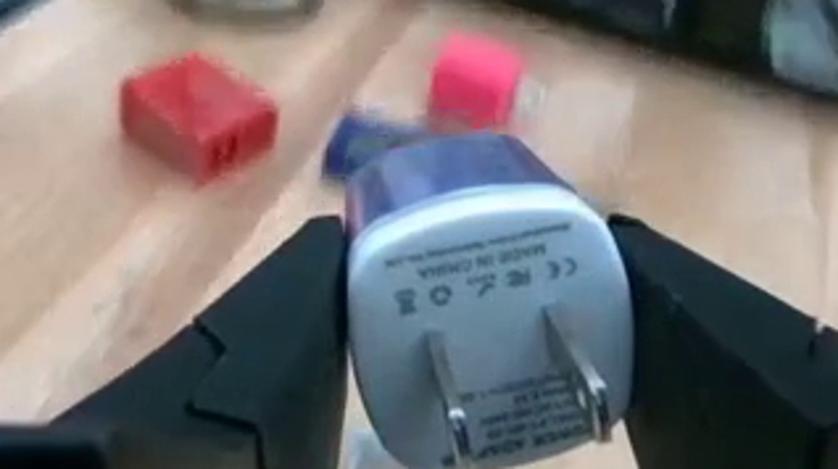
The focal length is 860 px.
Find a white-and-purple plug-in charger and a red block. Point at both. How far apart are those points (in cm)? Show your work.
White-and-purple plug-in charger: at (488, 304), depth ≈ 8.7 cm
Red block: at (196, 114), depth ≈ 36.5 cm
Offset in the image plane ≈ 9.5 cm
Depth offset = 36.5 - 8.7 = 27.8 cm
Straight-line distance = √(offset in the image plane² + depth offset²) = √(9.5² + 27.8²) = 29.4 cm
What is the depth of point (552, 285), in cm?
8.7
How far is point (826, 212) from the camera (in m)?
0.419
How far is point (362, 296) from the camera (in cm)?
8.6
